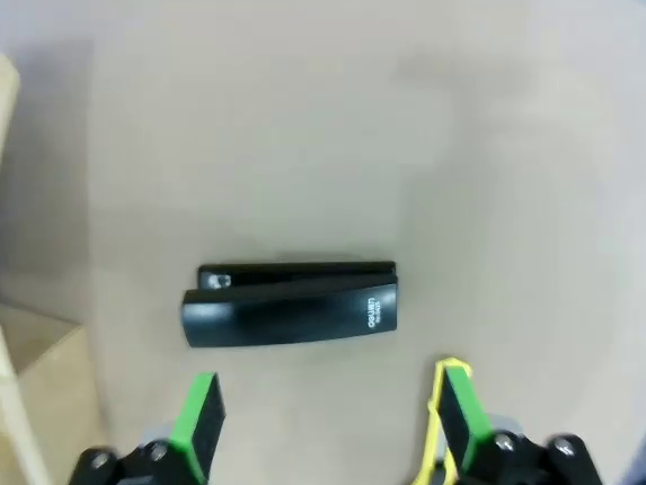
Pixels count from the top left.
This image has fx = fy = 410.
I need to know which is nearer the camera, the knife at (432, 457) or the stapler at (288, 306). The stapler
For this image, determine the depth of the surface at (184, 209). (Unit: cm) 23.8 centimeters
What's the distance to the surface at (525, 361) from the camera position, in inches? 9.6 inches
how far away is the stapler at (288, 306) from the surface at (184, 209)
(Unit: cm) 9.3 centimeters
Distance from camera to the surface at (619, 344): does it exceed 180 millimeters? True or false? True
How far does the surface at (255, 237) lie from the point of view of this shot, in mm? 239 millimeters
